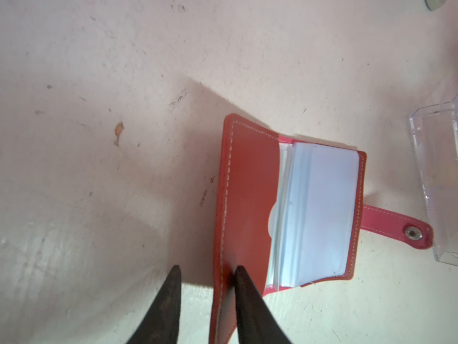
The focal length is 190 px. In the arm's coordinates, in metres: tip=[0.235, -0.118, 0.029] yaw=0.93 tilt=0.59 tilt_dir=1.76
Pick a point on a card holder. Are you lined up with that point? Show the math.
Card holder: pixel (252, 184)
Where the gripper would land: (191, 260)
Gap right in the picture ≈ 0.031 m
Gap up in the picture ≈ 0.043 m
Picture right, in the arm's axes = (cos(yaw), sin(yaw)) = (cos(0.93), sin(0.93)) = (0.598, 0.802)
Picture up, in the arm's axes = (-sin(yaw), cos(yaw)) = (-0.802, 0.598)
Move = gap right · picture right + gap up · picture up = 0.031 · (0.598, 0.802) + 0.043 · (-0.802, 0.598) = (-0.016, 0.051) m
New position = tip + move = (0.235, -0.118) + (-0.016, 0.051) = (0.219, -0.067) m
Distance to move = √((-0.016)² + 0.051²) = 0.053 m
Lined up (within 0.02 m)? 0.053 ≥ 0.02, so no
